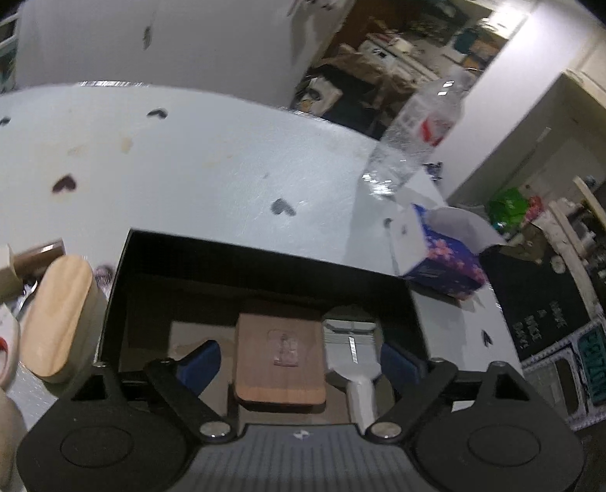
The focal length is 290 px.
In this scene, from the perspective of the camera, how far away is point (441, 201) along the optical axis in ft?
1.69

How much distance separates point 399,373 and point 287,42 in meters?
1.02

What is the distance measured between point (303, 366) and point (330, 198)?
0.22 metres

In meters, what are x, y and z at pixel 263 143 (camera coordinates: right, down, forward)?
(-0.052, -0.137, 0.365)

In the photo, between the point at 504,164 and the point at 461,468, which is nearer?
the point at 461,468

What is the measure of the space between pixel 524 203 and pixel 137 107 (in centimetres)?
182.7

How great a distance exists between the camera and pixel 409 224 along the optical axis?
12.58 inches

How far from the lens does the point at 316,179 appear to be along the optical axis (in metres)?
0.36

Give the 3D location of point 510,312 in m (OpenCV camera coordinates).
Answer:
(1.044, 0.303, 1.154)

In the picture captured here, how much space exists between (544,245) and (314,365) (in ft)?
4.72

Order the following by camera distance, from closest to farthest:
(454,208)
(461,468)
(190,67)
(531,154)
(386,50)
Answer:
(461,468)
(454,208)
(190,67)
(531,154)
(386,50)

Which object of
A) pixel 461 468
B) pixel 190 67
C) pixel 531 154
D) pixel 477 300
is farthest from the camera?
pixel 531 154

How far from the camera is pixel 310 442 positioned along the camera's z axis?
2.08 inches

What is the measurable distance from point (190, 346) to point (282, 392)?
6.8 cm

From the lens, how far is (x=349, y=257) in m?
0.30

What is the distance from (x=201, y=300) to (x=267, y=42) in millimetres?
930

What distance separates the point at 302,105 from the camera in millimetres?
963

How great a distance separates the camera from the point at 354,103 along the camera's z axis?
936 millimetres

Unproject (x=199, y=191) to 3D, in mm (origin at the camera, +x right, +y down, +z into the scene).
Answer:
(-100, -54, 268)

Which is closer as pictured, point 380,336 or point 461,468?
point 461,468

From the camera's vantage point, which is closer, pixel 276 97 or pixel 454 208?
pixel 454 208

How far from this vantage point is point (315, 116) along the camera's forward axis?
939 mm

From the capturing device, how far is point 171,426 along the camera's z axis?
0.05m
